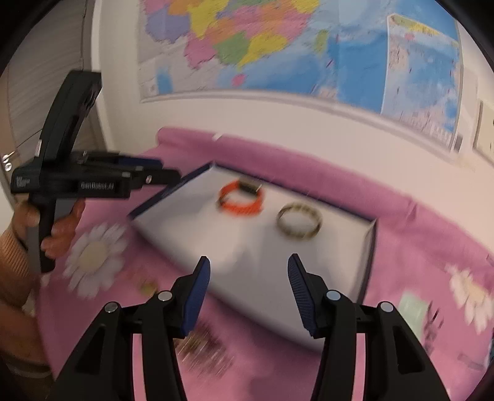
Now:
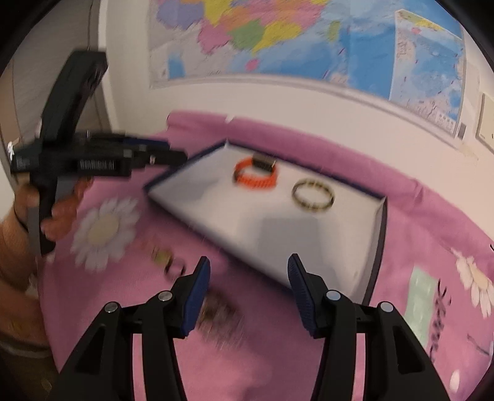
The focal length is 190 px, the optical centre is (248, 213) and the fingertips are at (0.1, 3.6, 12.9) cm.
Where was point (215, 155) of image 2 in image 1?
[202, 178]
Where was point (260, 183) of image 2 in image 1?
[244, 209]
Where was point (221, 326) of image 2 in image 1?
[203, 359]
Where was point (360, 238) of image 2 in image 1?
[347, 265]
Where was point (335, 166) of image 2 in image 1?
[323, 187]
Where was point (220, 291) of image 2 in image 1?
[203, 326]
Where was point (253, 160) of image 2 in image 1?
[239, 184]
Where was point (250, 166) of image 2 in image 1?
[236, 190]
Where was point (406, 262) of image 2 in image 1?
[395, 287]
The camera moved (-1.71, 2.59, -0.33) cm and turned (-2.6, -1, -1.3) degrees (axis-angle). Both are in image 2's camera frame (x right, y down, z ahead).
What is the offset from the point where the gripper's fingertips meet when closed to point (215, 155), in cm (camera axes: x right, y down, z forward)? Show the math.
Match in image 1: (202, 178)
Lens distortion: too large to triangulate
Depth ≈ 33.4 cm
Right of the camera ≈ -5.9 cm
Down from the camera ≈ -10.8 cm
From the fingertips = (right, down, depth) - fingertips = (-5.9, -10.8, 33.4) - (0.1, 3.6, 12.9) = (-6.0, -14.4, 20.5) cm
Between the fingers? no
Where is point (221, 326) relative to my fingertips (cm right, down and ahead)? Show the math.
Match in image 1: (203, 359)
Lens distortion: too large to triangulate
Depth ≈ 14.1 cm
Right of the camera ≈ -2.3 cm
Down from the camera ≈ 9.7 cm
From the fingertips = (right, down, depth) - fingertips = (-2.3, 9.7, 14.1) - (0.1, 3.6, 12.9) = (-2.4, 6.1, 1.2) cm
Between the fingers? no
